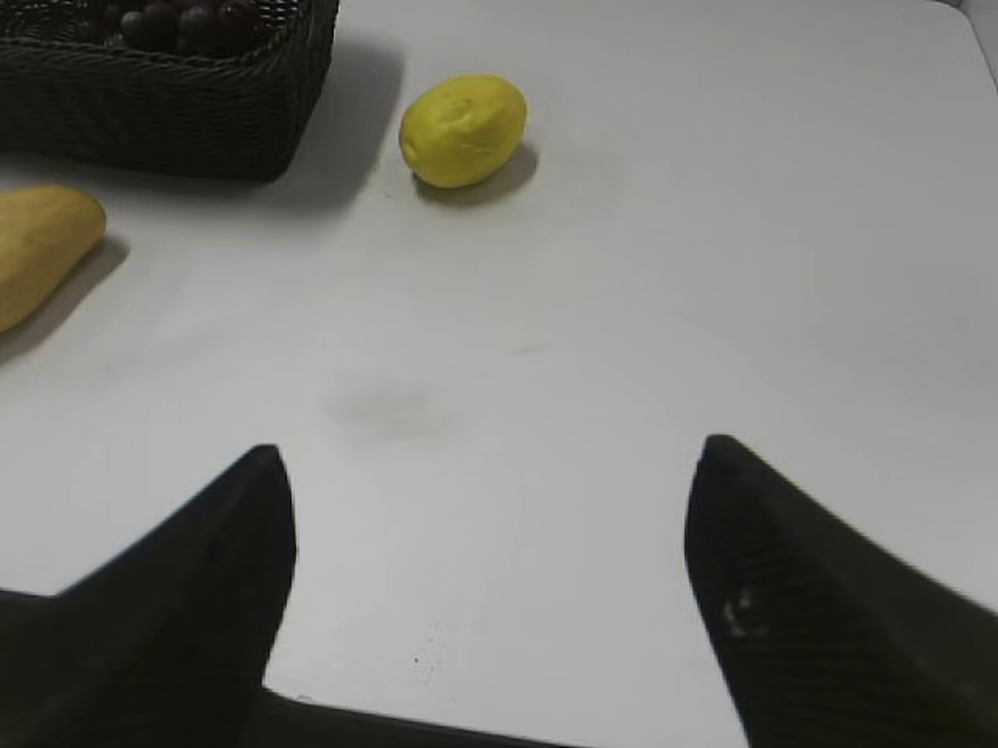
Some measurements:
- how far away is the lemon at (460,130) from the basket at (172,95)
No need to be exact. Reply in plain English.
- About 15 cm, straight-line.
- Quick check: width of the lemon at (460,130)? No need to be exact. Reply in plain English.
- The lemon at (460,130): about 7 cm.
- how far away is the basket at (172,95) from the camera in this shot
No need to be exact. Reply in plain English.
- Somewhere near 40 cm.
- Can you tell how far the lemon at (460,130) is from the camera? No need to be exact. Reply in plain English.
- Approximately 44 cm.
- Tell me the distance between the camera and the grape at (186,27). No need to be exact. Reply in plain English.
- 49 cm.
